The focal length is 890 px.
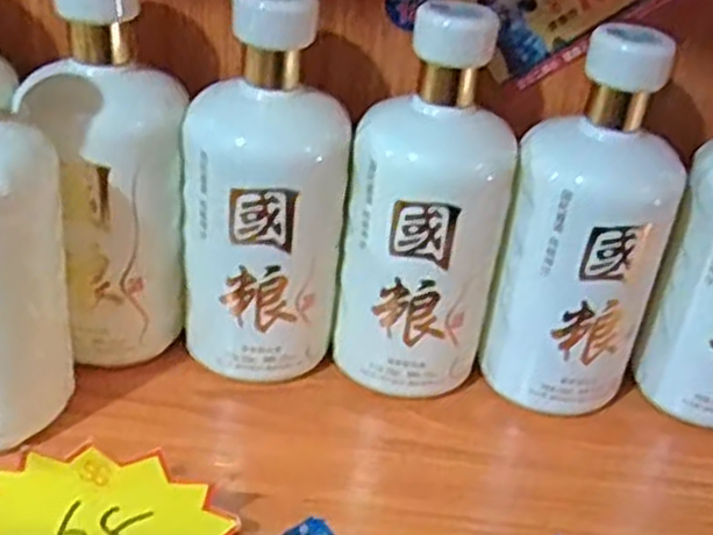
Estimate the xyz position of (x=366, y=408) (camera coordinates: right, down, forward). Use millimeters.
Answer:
(6, 74, 466)

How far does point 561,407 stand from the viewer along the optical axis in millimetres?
468

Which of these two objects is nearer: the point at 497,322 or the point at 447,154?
the point at 447,154

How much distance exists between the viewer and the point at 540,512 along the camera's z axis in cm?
41.3

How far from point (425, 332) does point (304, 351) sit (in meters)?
0.066

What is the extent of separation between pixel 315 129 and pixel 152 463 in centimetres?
17.2

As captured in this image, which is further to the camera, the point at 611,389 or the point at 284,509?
the point at 611,389

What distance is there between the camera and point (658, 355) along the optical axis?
1.543 ft

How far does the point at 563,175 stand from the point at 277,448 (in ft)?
0.625

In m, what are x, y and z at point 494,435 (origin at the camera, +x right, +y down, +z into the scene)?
(0.072, 0.087, 0.457)

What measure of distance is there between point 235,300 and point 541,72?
0.195 meters

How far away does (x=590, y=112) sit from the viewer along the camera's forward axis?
422 mm

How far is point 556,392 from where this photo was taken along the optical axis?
46.2 cm

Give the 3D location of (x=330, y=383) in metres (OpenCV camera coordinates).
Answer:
(-0.014, 0.062, 0.480)

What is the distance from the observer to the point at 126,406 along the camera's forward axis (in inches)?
17.66

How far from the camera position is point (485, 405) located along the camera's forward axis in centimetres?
47.6

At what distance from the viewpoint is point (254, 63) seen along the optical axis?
0.411 meters

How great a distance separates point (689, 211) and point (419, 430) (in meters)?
0.174

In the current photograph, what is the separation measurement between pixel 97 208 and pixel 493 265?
195mm

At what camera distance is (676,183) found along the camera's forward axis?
16.98 inches

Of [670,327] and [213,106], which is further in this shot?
[670,327]
